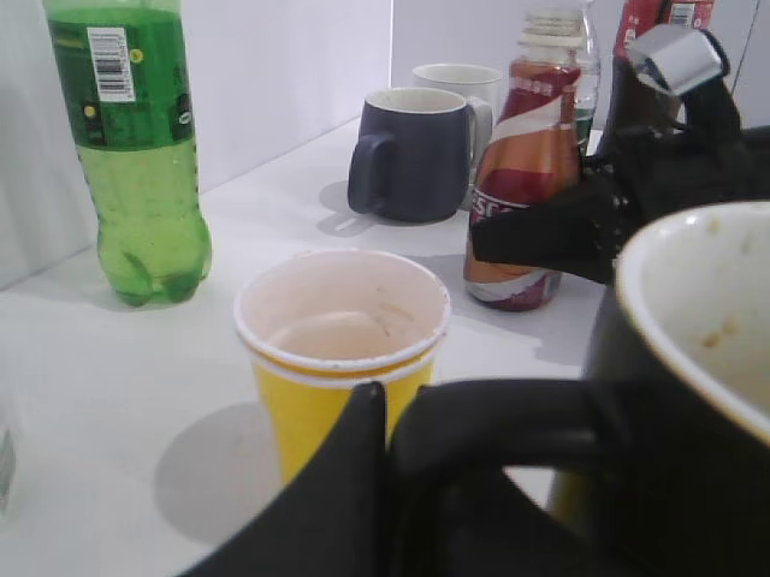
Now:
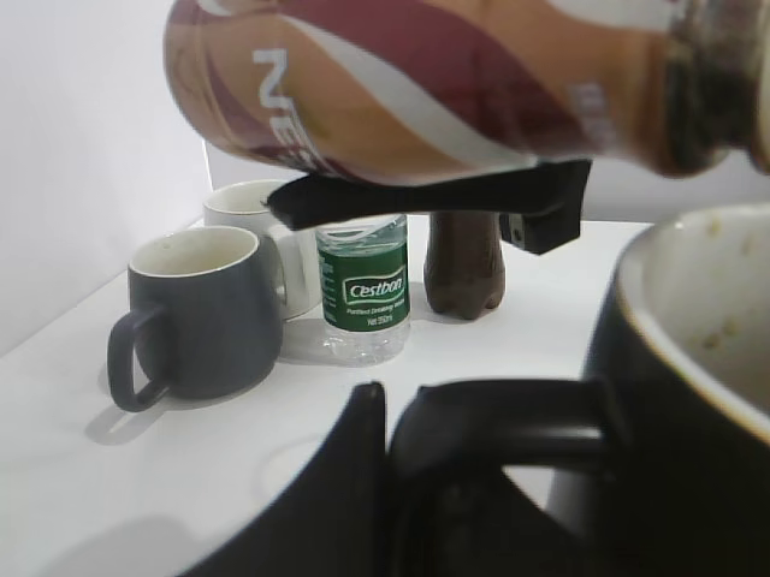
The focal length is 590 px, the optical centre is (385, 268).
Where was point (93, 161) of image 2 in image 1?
[320, 33]
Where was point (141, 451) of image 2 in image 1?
[359, 244]
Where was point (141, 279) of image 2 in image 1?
[375, 111]
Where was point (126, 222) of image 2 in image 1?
[332, 93]
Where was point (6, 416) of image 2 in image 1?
[256, 208]
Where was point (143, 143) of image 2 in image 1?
[354, 26]
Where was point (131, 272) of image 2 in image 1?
[367, 105]
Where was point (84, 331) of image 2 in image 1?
[302, 167]
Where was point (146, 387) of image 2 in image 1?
[370, 198]
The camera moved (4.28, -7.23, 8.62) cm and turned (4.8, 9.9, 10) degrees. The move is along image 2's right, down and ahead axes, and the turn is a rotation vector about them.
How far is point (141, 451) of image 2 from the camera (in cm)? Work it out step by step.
Match in image 1: (359, 244)
Lens distortion: small
Without the rotation = (359, 244) rotated by (-4.8, -9.9, -10) degrees = (256, 307)
Disparity in y = 307 - 451 = -144 px
Pixels from centre = 307 - 268 = 39 px
Depth = (focal length * move down - pixels from centre * move ahead) / disparity = (590 * (-7.23) - 39 * 8.62) / (-144) = (-4265.7 - 336.18) / (-144) = -4601.88 / (-144) = 32.0 cm
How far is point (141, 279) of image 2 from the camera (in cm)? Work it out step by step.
Match in image 1: (375, 111)
Lens distortion: small
Without the rotation = (375, 111) rotated by (-4.8, -9.9, -10) degrees = (250, 173)
Disparity in x = 250 - 141 = 109 px
Pixels from centre = 250 - 385 = -135 px
Depth = (focal length * move right - pixels from centre * move ahead) / disparity = (590 * 4.28 - (-135) * 8.62) / 109 = (2525.2 - (-1163.7)) / 109 = 3688.9 / 109 = 33.8 cm
